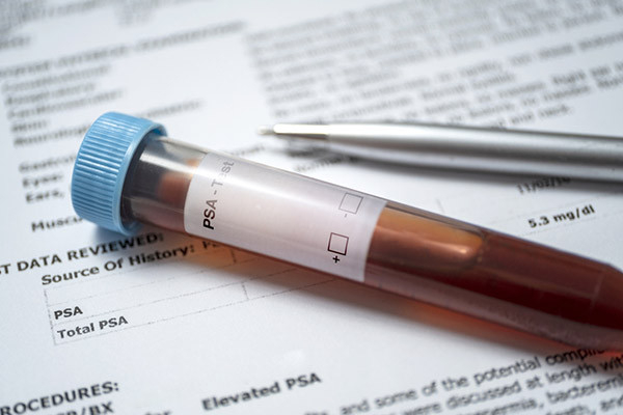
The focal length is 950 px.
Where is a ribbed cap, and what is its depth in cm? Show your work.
Location: (107, 168)
Opposite edges: (92, 221), (122, 114)
Size in pixels = √((122 − 92)² + (221 − 114)²) = 111 px
Actual size ≈ 2.2 cm
Distance from the camera = focal length × actual size ÷ size in pixels = 950 × 2.2 ÷ 111 = 18.8 cm
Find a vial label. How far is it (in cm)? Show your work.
Location: (281, 215)
Opposite edges: (188, 190), (371, 238)
Size in pixels = √((371 − 188)² + (238 − 190)²) = 189 px
Actual size ≈ 3.6 cm
Distance from the camera = focal length × actual size ÷ size in pixels = 950 × 3.6 ÷ 189 = 18.1 cm
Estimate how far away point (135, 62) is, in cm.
22.5
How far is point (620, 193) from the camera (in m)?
0.196
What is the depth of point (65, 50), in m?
0.228
